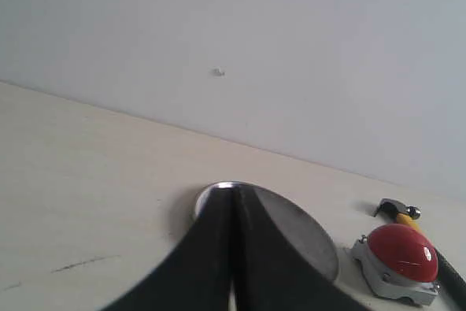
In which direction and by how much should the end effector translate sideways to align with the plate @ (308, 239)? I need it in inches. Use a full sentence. Lining my fingers up with the plate @ (308, 239) takes a sideways move of 4.1 inches to the right.
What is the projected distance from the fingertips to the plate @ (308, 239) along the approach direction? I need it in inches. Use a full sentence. The plate @ (308, 239) lies ahead of the gripper tips, along the gripper axis, by 13.2 inches.
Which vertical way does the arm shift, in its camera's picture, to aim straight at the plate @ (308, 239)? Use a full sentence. For pointing at the plate @ (308, 239), the required shift in the wrist image is down.
